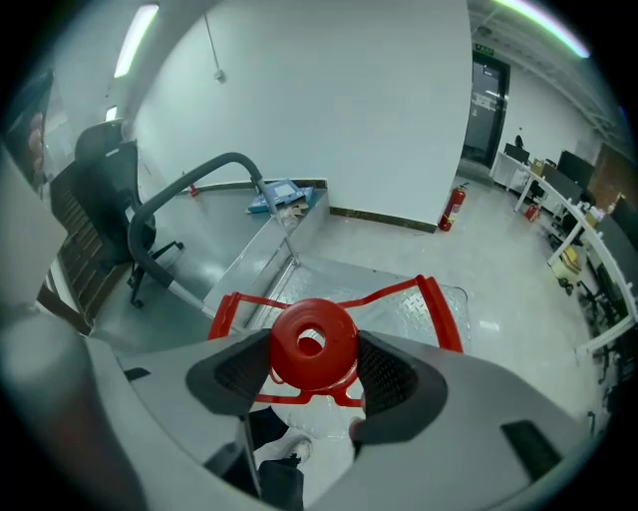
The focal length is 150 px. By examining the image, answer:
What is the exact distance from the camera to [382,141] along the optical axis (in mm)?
822

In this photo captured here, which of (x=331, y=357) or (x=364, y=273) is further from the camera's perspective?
(x=364, y=273)

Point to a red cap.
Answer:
[310, 342]

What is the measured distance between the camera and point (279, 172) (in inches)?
50.47

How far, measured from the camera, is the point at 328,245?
1158 mm

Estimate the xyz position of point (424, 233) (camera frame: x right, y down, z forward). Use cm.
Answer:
(90.2, -21.4, 114.1)

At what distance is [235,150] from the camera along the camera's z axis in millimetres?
1234

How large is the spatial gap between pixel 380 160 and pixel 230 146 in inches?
57.08

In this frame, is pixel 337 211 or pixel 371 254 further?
pixel 337 211

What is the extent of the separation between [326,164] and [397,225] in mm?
786

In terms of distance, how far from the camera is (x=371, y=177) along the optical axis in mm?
1036

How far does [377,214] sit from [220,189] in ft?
6.448

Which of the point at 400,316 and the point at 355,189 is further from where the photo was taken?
the point at 355,189

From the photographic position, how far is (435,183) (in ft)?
2.829

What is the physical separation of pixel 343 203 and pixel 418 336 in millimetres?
1138

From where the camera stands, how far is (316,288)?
739 millimetres

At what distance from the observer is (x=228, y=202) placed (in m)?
1.415

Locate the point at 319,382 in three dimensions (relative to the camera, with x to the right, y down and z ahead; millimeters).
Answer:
(0, 93, 93)
